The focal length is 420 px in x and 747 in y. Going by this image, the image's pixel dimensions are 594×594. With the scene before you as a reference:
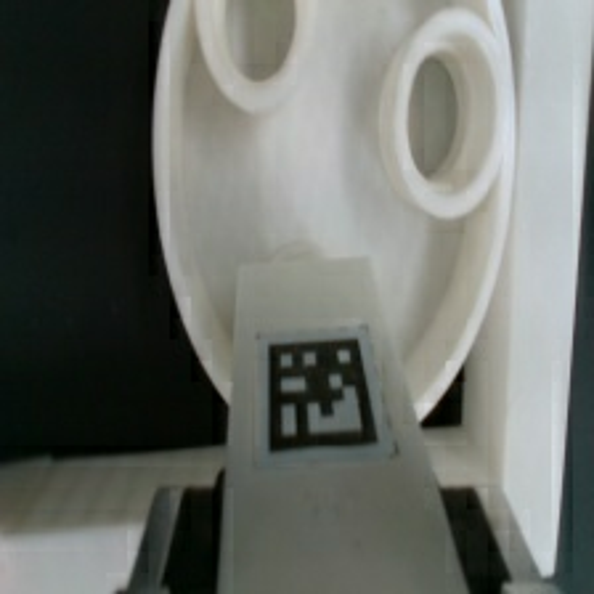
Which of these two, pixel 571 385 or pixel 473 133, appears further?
pixel 571 385

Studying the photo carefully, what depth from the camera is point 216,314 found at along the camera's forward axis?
0.449ft

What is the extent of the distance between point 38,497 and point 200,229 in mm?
73

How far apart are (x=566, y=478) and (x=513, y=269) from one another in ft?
0.244

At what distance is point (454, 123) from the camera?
138 millimetres

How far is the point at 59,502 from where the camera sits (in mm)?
136

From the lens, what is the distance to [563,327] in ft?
0.426

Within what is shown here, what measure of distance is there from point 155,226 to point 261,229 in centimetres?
3.8

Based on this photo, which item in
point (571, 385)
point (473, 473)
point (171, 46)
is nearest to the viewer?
point (171, 46)

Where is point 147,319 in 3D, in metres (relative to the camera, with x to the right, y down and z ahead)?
(-0.054, 0.005, 0.148)

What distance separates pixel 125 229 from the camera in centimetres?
14.5

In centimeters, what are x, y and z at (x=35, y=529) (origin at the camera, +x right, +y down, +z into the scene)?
(-8.2, 4.1, 12.9)

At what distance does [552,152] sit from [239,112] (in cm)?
9.5

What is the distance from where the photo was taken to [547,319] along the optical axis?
0.424 ft

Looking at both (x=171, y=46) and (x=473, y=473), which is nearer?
(x=171, y=46)

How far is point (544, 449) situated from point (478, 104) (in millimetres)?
65

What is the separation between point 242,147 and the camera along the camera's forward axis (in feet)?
0.447

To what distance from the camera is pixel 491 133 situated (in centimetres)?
12.4

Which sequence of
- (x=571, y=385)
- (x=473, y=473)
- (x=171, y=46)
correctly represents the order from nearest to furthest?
1. (x=171, y=46)
2. (x=473, y=473)
3. (x=571, y=385)

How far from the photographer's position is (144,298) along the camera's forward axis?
14.8 cm

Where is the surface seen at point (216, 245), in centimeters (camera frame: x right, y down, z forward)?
(-2.8, -0.9, 13.8)

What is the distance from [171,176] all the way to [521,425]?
116 mm
